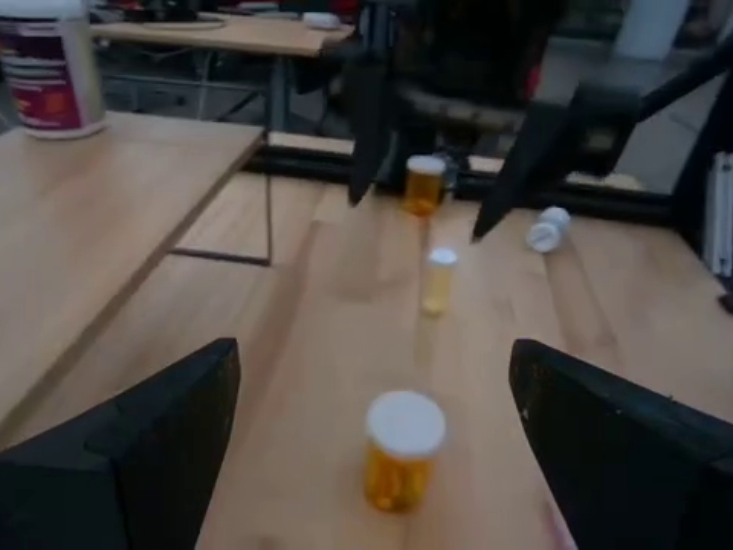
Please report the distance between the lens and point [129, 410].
69mm
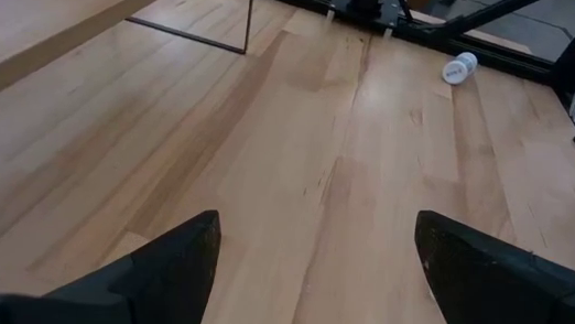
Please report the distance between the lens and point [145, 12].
526mm
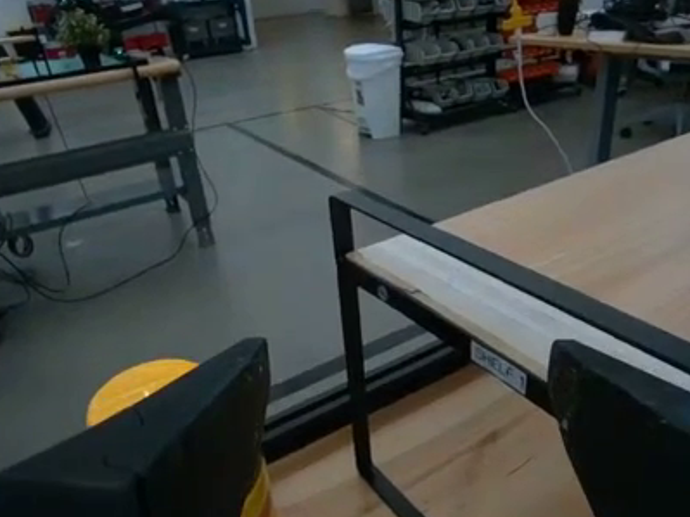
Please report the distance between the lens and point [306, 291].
2322mm
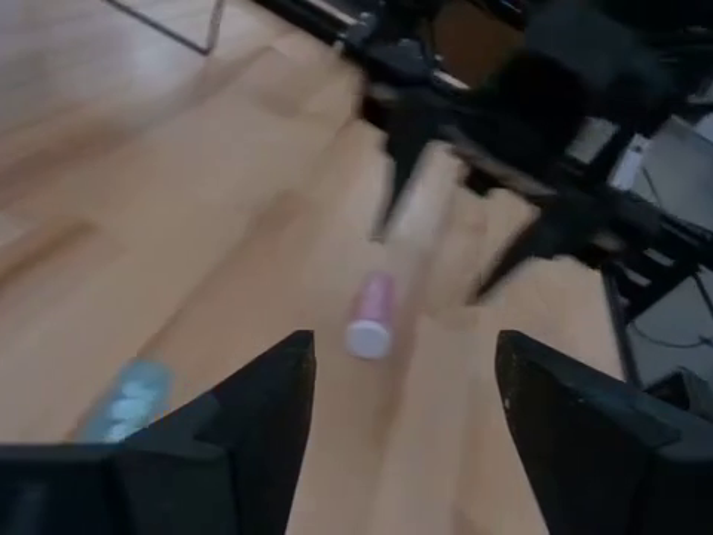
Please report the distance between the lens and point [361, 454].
267mm
